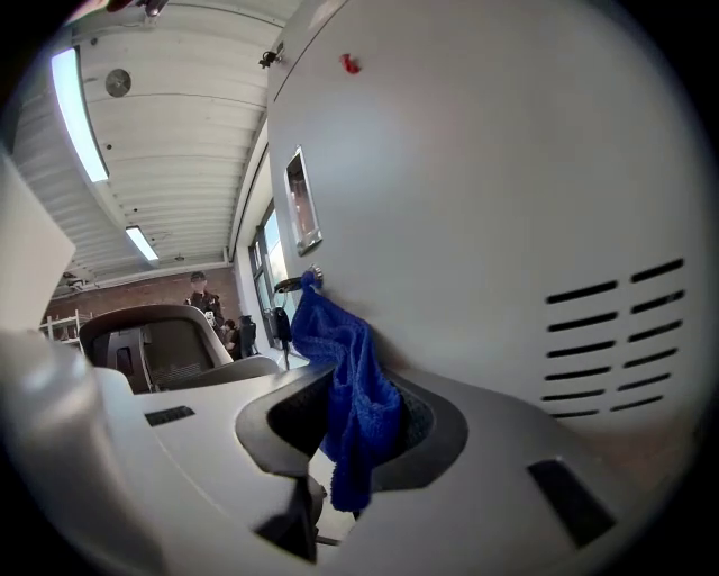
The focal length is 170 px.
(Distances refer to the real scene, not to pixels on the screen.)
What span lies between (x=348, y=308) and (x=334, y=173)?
0.098 metres

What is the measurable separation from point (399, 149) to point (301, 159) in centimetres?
10.9

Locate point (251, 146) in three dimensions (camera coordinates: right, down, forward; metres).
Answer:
(-1.216, -1.562, 1.430)

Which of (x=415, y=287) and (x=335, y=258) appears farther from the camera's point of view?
(x=335, y=258)

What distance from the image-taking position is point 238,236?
2965 millimetres

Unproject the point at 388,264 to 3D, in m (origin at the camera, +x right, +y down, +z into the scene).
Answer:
(0.016, -0.010, 0.090)

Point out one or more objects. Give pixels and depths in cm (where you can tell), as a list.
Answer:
- cloth [357, 394]
- key [283, 320]: 13.7 cm
- door [507, 190]

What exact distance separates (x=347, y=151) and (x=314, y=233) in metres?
0.068

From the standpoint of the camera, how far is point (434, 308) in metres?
0.076

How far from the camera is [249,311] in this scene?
10.683 ft

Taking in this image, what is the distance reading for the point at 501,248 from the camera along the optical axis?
0.052 meters

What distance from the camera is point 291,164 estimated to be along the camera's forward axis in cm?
14.8

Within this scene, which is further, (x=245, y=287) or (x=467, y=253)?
(x=245, y=287)

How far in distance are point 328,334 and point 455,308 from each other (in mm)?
87

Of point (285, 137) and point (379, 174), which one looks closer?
point (379, 174)

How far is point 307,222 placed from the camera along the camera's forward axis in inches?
5.52

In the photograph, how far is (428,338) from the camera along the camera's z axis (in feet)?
0.263

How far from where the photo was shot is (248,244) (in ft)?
11.197
